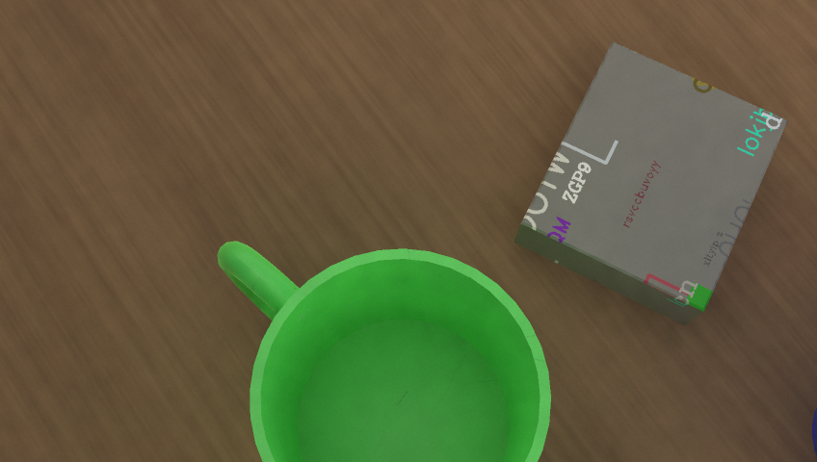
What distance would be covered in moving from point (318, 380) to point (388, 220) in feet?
0.220

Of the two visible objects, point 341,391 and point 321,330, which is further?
point 341,391

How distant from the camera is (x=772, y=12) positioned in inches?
16.07

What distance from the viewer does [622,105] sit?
14.48 inches

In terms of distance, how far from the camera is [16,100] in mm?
399

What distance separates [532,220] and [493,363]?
5.3 cm

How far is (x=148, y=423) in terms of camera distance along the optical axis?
14.31 inches

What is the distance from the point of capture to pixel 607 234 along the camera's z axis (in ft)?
1.162

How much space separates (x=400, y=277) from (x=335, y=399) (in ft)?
0.255

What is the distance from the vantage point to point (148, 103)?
1.306 feet

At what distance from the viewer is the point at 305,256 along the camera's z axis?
38.1 cm

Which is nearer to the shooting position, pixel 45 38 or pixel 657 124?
pixel 657 124

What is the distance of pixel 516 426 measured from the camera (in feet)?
1.080

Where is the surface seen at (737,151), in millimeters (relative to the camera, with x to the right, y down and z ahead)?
(120, -29, 363)

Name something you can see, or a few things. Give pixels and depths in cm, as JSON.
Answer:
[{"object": "box", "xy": [651, 184], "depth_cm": 35.9}]

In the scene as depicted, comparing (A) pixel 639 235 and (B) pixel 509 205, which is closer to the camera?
(A) pixel 639 235

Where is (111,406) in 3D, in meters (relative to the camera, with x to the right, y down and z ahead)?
(-0.109, 0.064, 0.365)

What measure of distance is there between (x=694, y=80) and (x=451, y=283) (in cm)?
13.8
